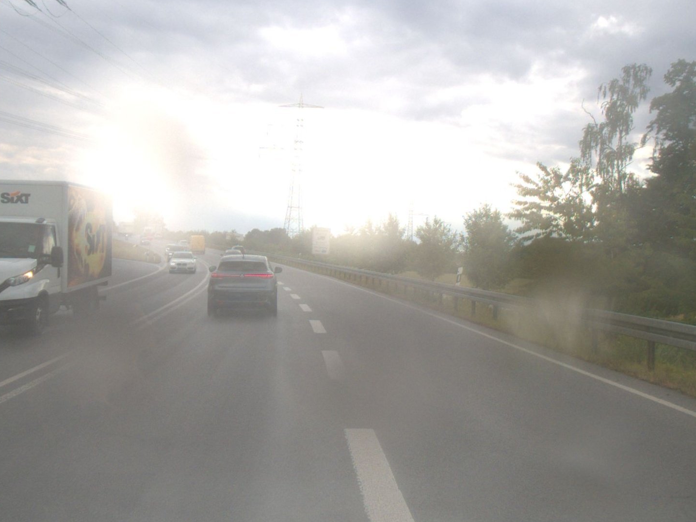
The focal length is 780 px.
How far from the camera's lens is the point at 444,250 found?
49271 millimetres

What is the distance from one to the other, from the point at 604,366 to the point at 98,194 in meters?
12.3

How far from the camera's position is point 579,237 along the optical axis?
94.5 ft

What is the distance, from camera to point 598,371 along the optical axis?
35.7 feet

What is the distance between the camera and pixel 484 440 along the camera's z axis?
6.78 meters

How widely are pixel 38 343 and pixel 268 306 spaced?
6273mm

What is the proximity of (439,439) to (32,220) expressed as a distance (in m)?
12.5

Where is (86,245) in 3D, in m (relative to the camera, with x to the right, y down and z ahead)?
(-5.90, -0.33, 17.42)

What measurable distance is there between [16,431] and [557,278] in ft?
78.4

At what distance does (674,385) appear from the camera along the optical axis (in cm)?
974

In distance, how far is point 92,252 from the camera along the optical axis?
59.2 ft

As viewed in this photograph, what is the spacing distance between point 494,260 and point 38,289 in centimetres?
2700

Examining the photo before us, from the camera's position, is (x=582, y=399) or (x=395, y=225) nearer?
(x=582, y=399)

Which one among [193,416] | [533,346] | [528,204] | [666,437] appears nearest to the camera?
[666,437]

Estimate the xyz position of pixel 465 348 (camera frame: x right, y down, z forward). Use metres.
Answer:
(2.00, 1.42, 13.42)

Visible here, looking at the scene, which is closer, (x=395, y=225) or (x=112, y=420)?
(x=112, y=420)

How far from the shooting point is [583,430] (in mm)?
7197

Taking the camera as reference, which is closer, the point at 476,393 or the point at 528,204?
the point at 476,393

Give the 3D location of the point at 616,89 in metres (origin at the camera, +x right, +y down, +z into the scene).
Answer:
(19.60, -12.00, 58.09)

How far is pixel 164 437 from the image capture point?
656cm

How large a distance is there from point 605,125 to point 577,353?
47.8 m

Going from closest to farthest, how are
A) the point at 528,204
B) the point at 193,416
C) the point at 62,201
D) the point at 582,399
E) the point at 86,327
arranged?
1. the point at 193,416
2. the point at 582,399
3. the point at 86,327
4. the point at 62,201
5. the point at 528,204

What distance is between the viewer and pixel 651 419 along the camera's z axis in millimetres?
7788
